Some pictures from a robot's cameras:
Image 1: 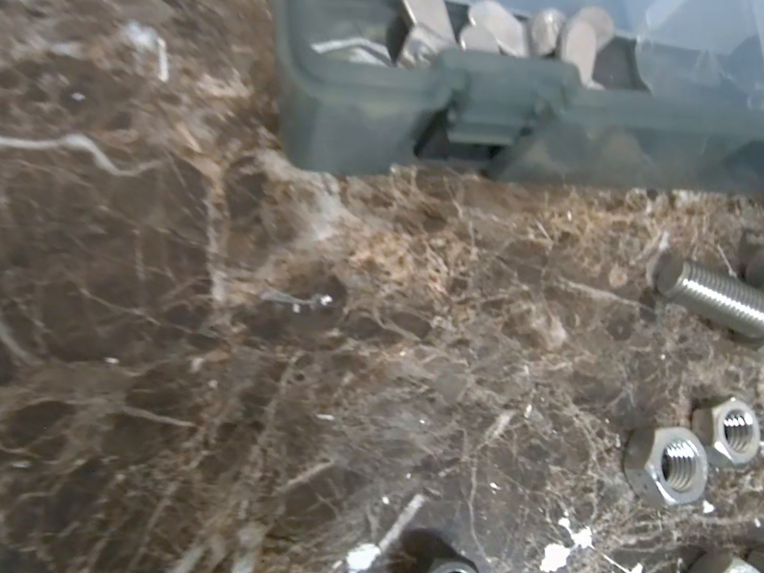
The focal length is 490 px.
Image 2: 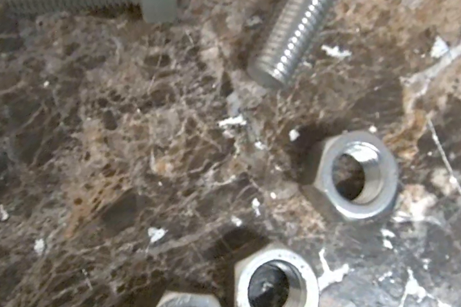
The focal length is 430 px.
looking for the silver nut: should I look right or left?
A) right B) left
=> A
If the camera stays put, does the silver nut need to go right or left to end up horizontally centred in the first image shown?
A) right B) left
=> B
